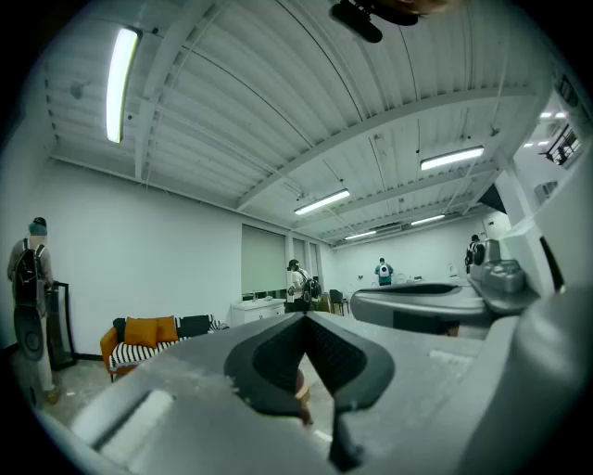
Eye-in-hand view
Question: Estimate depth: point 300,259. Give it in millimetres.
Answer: 4778 mm

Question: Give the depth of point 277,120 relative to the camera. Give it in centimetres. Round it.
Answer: 134 cm

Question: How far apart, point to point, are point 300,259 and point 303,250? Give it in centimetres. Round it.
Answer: 37 cm

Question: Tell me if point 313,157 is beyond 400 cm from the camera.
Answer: no

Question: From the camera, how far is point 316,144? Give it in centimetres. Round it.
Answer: 173 cm

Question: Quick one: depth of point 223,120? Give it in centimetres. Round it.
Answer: 122 cm

